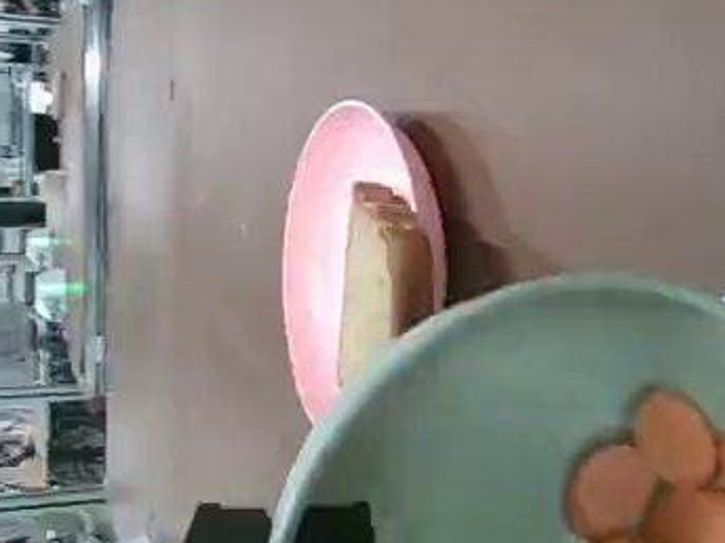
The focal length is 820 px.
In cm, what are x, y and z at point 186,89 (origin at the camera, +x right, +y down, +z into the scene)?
(-21.2, -21.9, 97.8)

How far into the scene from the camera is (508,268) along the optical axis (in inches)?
14.00

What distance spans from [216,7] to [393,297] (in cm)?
60.0

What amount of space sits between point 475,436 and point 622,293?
0.044 meters

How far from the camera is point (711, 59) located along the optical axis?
0.253 metres

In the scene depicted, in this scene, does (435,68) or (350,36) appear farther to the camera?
(350,36)

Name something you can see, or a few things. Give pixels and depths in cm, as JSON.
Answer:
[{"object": "orange slices", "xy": [694, 523], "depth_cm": 17.0}]

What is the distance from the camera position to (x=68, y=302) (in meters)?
2.892

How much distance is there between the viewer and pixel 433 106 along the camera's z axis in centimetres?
41.8

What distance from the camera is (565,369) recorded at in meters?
0.166

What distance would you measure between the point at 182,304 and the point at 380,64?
617 millimetres

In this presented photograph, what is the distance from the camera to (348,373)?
425 mm

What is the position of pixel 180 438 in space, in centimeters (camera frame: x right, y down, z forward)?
(-23.6, 21.7, 104.3)

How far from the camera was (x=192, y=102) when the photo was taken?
0.953 metres

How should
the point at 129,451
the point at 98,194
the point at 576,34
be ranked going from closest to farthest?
the point at 576,34
the point at 129,451
the point at 98,194

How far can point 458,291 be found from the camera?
393 mm

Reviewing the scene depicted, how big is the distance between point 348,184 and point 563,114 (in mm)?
195

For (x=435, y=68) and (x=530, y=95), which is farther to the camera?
(x=435, y=68)
